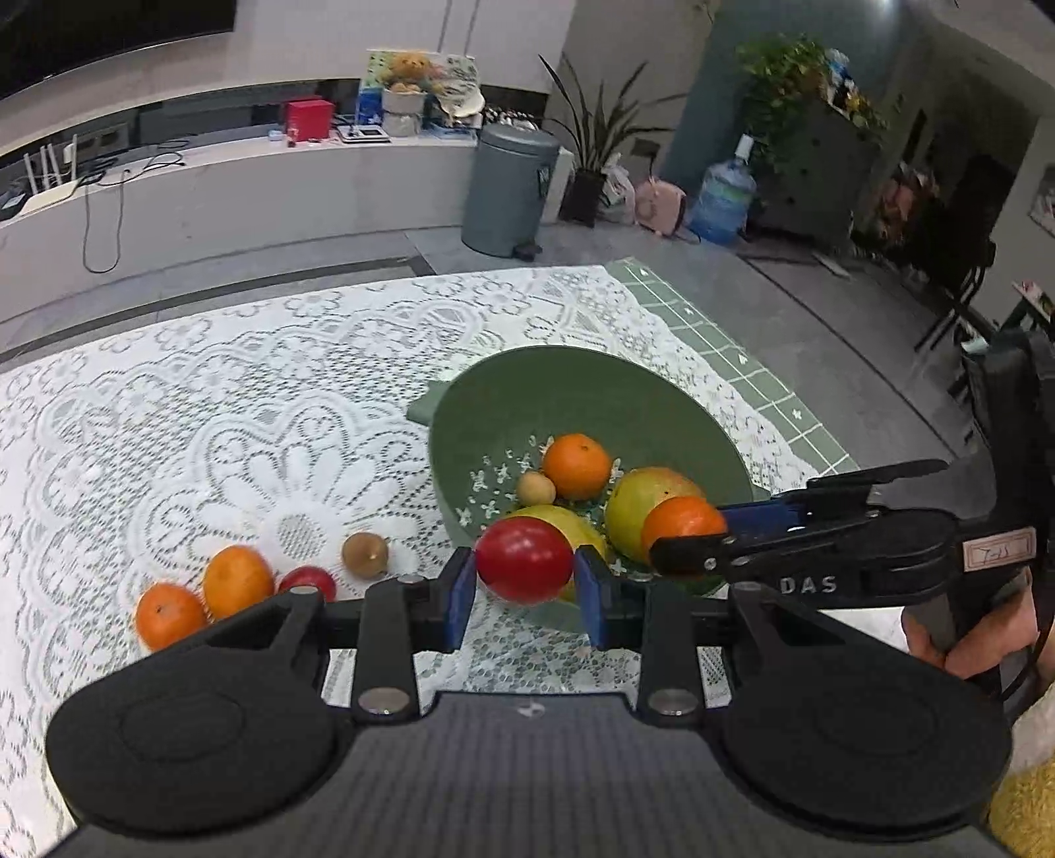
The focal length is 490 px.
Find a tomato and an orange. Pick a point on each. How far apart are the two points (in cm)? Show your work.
Tomato: at (521, 555), depth ≈ 14.8 cm
Orange: at (577, 462), depth ≈ 32.8 cm
Offset in the image plane ≈ 4.0 cm
Depth offset = 32.8 - 14.8 = 18.0 cm
Straight-line distance = √(offset in the image plane² + depth offset²) = √(4.0² + 18.0²) = 18.4 cm
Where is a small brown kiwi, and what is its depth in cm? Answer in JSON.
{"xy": [364, 552], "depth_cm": 26.3}
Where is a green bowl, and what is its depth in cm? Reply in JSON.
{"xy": [492, 421], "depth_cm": 33.7}
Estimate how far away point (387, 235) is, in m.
1.46
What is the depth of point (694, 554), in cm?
20.2
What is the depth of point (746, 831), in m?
0.03
